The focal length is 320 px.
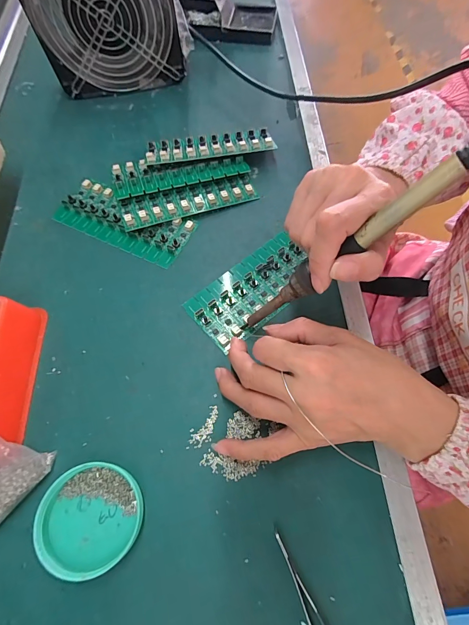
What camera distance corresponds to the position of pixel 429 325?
351mm

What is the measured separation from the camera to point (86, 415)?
0.837ft

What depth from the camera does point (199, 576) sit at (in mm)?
202

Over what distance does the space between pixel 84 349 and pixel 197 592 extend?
19.8cm

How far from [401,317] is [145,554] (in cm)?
35.4

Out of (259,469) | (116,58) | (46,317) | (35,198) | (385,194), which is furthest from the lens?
(116,58)

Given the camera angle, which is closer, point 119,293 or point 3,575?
point 3,575

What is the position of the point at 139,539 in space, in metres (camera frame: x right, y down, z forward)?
(-0.064, 0.155, 0.215)

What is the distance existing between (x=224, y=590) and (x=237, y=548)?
0.024m

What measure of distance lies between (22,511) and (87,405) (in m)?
0.080

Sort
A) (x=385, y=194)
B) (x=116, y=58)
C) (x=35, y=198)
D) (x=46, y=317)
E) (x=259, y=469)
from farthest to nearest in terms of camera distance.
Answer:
(x=116, y=58)
(x=35, y=198)
(x=46, y=317)
(x=259, y=469)
(x=385, y=194)

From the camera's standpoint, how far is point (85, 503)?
0.737 ft

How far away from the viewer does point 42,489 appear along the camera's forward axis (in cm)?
23.3

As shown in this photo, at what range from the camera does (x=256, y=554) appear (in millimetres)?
207

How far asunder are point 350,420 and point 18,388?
24.6cm

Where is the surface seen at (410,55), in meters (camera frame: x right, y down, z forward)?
(0.963, -1.392, 1.796)

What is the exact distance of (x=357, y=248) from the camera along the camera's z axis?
199mm

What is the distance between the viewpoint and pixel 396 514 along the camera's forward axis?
211 millimetres

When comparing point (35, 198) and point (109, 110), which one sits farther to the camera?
point (109, 110)

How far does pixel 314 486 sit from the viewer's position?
8.72 inches

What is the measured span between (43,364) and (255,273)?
0.197 meters

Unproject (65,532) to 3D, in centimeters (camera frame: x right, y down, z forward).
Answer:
(-11.3, 14.9, 21.6)

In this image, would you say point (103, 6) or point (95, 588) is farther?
point (103, 6)
